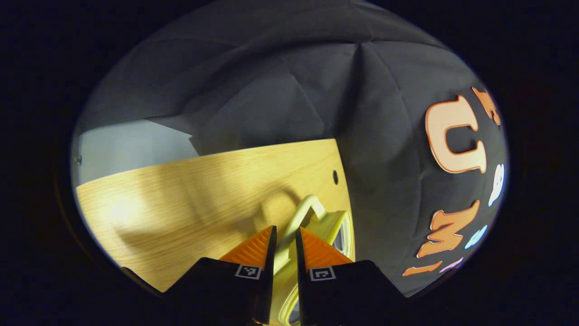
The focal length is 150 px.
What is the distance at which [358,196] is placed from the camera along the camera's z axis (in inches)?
22.48

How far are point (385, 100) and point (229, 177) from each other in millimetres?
547

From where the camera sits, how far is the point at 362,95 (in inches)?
16.56

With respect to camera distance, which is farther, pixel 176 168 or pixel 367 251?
pixel 367 251

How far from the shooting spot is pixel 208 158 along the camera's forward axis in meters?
0.148

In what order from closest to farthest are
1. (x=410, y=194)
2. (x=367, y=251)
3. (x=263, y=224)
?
1. (x=263, y=224)
2. (x=410, y=194)
3. (x=367, y=251)

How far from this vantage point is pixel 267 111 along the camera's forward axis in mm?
528

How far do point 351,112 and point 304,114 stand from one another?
0.604 ft

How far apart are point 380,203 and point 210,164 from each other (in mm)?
628

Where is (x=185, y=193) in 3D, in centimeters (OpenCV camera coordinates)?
(-10.6, 3.2, 11.8)

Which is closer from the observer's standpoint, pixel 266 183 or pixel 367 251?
pixel 266 183

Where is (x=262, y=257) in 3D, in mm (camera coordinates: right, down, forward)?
(-19, 73, 82)

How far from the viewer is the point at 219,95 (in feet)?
1.542

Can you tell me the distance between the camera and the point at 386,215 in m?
0.500

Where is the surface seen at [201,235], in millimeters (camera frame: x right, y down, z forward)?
(-95, 85, 119)

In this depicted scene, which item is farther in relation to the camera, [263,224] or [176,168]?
[263,224]

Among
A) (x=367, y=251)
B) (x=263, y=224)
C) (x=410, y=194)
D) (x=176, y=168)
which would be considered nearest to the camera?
(x=176, y=168)

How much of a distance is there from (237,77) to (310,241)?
57.6 cm

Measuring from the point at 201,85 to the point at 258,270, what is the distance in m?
0.599

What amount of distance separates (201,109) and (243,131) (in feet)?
0.780

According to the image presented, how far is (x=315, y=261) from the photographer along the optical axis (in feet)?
0.256

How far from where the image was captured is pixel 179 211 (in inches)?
4.21

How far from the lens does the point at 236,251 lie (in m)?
0.086
